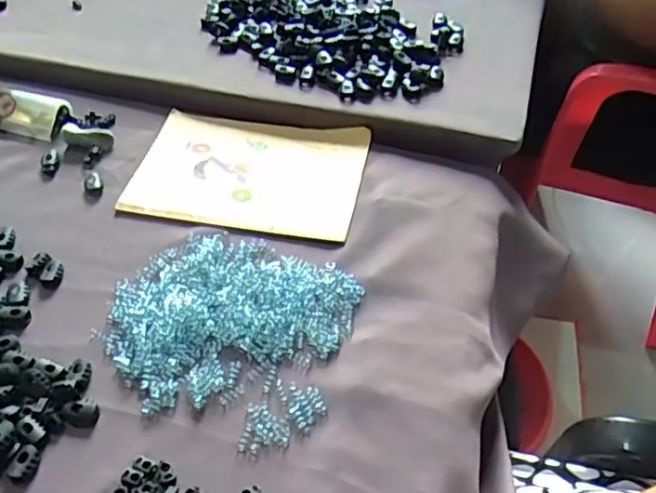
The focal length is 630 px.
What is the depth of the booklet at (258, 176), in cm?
59.0
